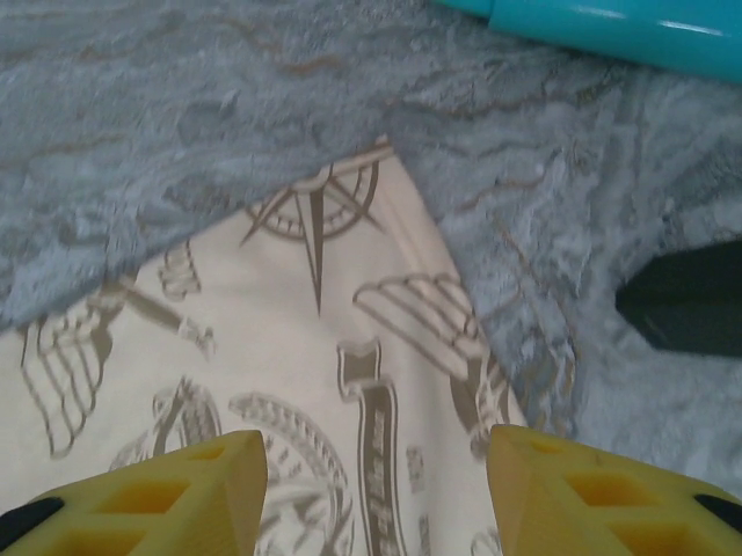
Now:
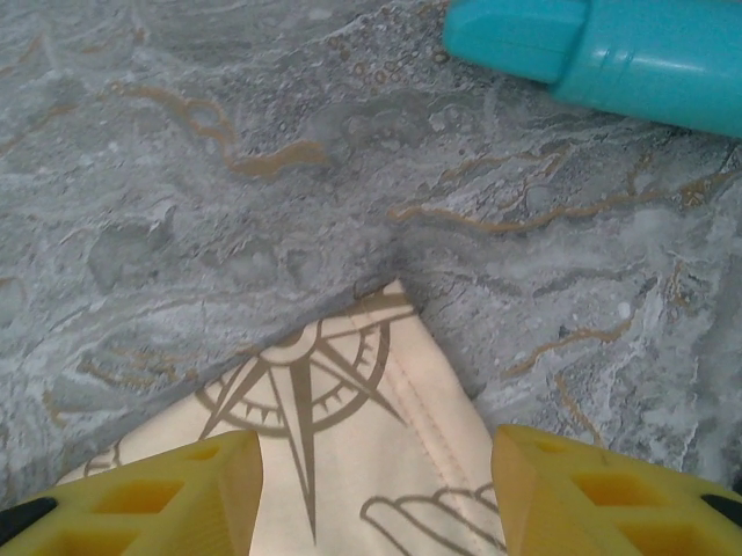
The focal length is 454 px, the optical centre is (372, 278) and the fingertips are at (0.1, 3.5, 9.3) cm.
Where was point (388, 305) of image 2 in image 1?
[378, 148]
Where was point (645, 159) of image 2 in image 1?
[552, 73]
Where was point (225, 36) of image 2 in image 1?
out of view
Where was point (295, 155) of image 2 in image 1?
[321, 63]
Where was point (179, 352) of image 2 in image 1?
[233, 188]
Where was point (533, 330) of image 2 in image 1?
[477, 180]
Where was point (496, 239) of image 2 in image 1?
[453, 120]
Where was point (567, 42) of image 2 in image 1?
out of view
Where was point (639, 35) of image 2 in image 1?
out of view
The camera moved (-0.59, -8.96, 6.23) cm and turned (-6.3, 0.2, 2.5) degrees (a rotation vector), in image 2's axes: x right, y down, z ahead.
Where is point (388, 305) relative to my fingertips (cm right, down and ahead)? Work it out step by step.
Match in image 1: (378, 148)
Lens distortion: small
With the camera's turn undone = (378, 148) rotated by (6.3, -0.2, -2.5) degrees = (370, 92)
Shift in y = 92 − 305 = -213 px
Pixels from centre = 92 − 278 = -186 px
Depth = (focal length × move down − pixels from centre × move ahead) / shift = (454 × (-8.96) − (-186) × 6.23) / (-213) = (-4067.84 − (-1158.78)) / (-213) = -2909.06 / (-213) = 13.7 cm
Right of the camera = (x − centre x) × depth / focal length = (388 − 372) × 13.7 / 454 = 0.5 cm
Down from the camera = (y − centre y) × depth / focal length = (305 − 278) × 13.7 / 454 = 0.8 cm
From the fingertips = (right, down, depth) − fingertips = (0.5, 0.8, 13.7) − (0.1, 3.5, 9.3) = (0.4, -2.7, 4.4) cm
Is that point where the fingertips would close? no
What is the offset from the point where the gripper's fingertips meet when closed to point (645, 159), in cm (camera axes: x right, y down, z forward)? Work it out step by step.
Match in image 1: (552, 73)
Lens distortion: small
With the camera's turn undone = (552, 73) rotated by (6.3, -0.2, -2.5) degrees = (550, 2)
Shift in y = 2 − 159 = -157 px
Pixels from centre = 2 − 278 = -276 px
Depth = (focal length × move down − pixels from centre × move ahead) / shift = (454 × (-8.96) − (-276) × 6.23) / (-157) = (-4067.84 − (-1719.48)) / (-157) = -2348.36 / (-157) = 15.0 cm
Right of the camera = (x − centre x) × depth / focal length = (645 − 372) × 15.0 / 454 = 9.0 cm
Down from the camera = (y − centre y) × depth / focal length = (159 − 278) × 15.0 / 454 = -3.9 cm
From the fingertips = (right, down, depth) − fingertips = (9.0, -3.9, 15.0) − (0.1, 3.5, 9.3) = (8.9, -7.4, 5.7) cm
Is that point where the fingertips would close? no
